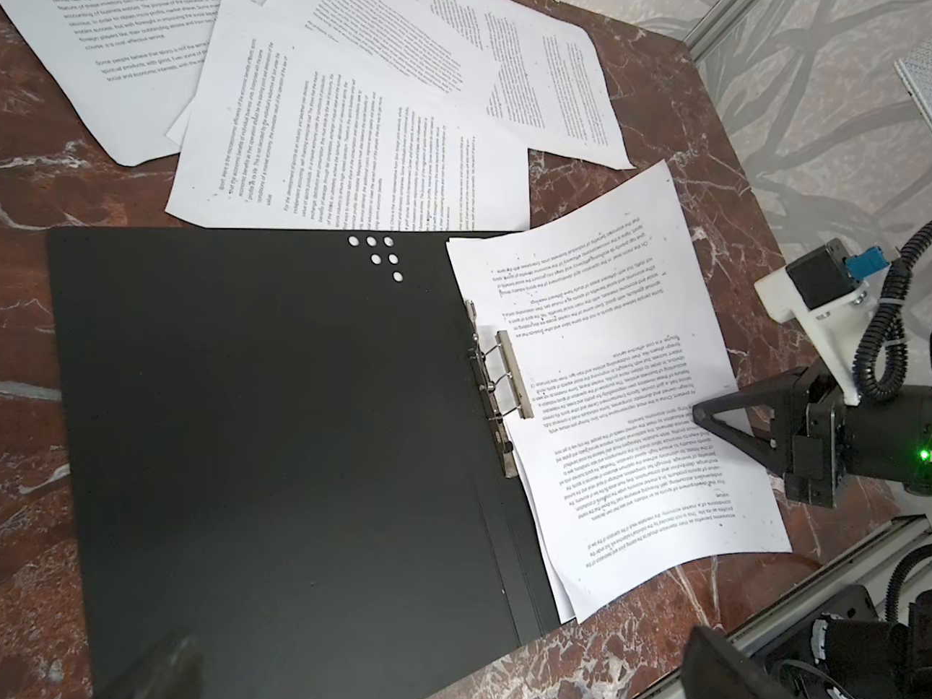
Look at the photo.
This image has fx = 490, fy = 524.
Query: Moving the paper seen at [647, 496] which way, left or right, would make it less off-centre in the picture?
Result: left
Query: Starting at the middle of the photo, does the path to the paper seen at [647, 496] head away from or towards the left border?
Result: away from
